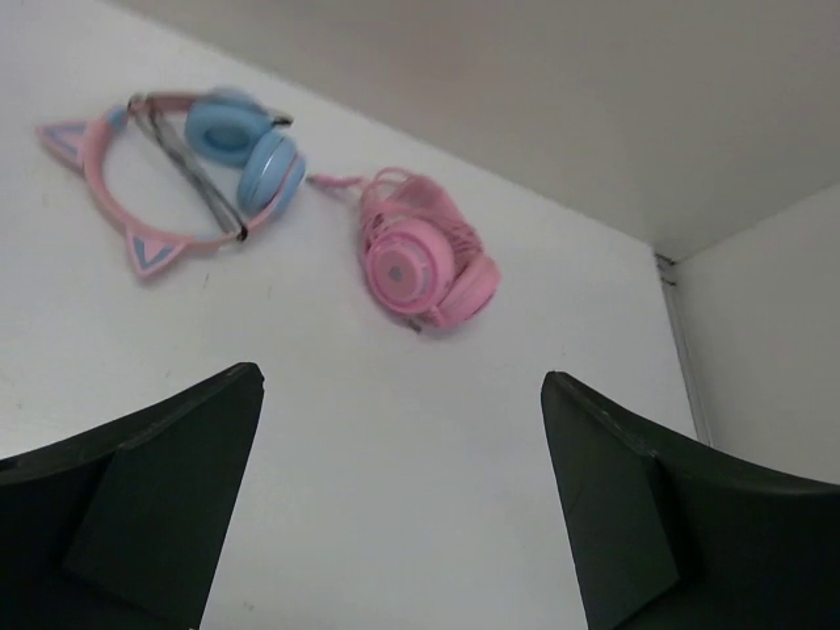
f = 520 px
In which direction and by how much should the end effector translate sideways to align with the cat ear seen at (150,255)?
Left by 24.5 cm

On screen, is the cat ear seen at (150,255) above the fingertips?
Yes

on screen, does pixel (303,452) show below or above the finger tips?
Below

